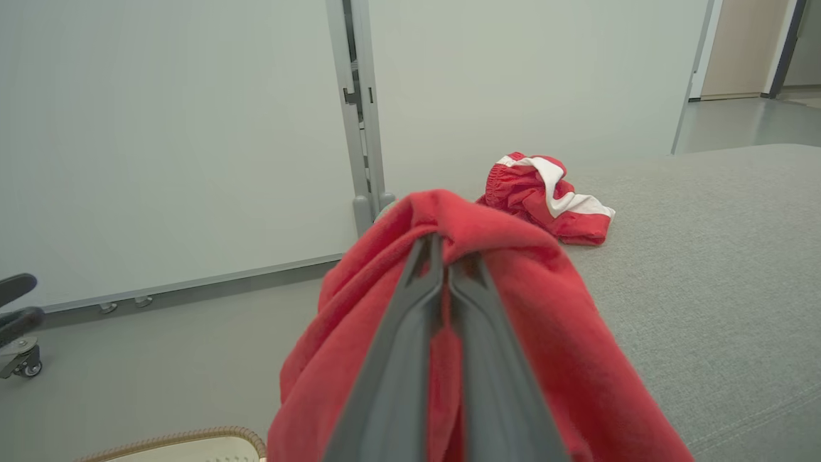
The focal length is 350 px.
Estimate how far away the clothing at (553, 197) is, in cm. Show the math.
True span ≈ 15.3 cm
Endpoints: (491, 169), (609, 223)
Span in the image = √((609 − 491)² + (223 − 169)²) = 130 px
Depth = focal length × true span / span in the image = 350 × 15.3 / 130 = 41.2 cm
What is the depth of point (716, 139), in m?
2.08
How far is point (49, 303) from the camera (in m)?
0.78
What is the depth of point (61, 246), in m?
0.74
